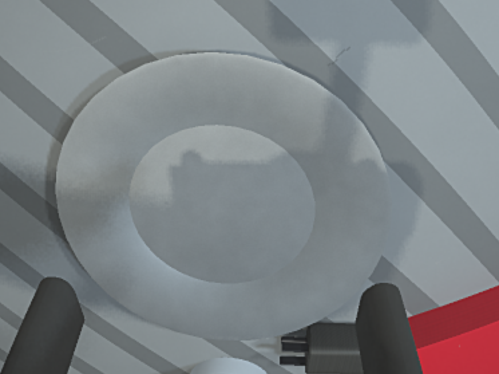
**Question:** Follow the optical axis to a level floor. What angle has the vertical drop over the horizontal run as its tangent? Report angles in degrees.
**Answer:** ~60°.

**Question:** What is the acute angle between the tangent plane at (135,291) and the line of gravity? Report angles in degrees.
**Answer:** ~78°.

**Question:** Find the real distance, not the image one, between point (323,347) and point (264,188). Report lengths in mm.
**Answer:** ~102 mm.

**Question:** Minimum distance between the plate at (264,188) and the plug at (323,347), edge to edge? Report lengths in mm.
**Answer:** ~6 mm.

